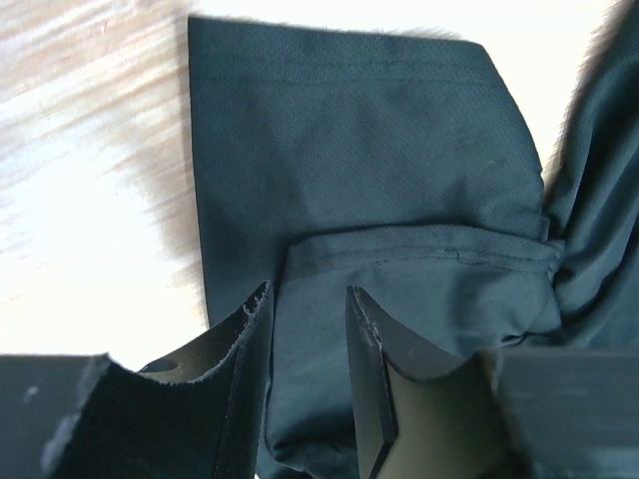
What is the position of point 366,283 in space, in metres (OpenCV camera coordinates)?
(0.021, 0.019, 0.177)

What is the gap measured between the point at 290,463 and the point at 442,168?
0.583ft

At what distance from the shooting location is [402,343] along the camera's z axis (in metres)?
0.088

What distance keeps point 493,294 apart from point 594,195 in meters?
0.067

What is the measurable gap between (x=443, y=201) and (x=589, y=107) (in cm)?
7.8

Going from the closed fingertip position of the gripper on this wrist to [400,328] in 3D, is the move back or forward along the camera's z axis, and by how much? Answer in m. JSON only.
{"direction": "back", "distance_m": 0.051}

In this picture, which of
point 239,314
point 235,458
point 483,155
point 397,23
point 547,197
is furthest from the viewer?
point 547,197

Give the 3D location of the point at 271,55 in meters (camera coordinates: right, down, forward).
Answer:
(-0.015, -0.057, 0.120)

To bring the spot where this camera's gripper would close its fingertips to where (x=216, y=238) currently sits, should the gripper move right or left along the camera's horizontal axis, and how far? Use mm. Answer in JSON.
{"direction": "left", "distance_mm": 35}

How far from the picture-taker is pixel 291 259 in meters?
0.157

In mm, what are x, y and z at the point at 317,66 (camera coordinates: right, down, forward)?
(-1, -57, 126)

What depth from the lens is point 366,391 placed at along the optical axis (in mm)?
87

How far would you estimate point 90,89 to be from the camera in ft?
0.362

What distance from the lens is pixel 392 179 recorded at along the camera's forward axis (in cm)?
15.5

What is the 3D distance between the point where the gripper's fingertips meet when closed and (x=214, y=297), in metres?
0.040

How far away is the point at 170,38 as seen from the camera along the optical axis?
111 millimetres

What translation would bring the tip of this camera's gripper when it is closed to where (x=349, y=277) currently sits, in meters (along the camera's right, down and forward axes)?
(0.016, -0.002, 0.022)

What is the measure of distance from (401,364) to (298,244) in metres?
0.089

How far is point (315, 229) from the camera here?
0.513ft

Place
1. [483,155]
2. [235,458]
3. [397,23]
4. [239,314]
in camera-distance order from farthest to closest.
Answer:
[483,155], [397,23], [239,314], [235,458]

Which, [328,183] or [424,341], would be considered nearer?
[424,341]

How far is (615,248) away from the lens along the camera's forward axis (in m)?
0.203

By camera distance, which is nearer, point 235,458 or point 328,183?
point 235,458

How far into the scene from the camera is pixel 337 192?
15.1 cm

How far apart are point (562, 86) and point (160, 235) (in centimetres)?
17.7

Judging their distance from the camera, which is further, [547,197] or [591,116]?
[547,197]

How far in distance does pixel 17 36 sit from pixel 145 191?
51mm
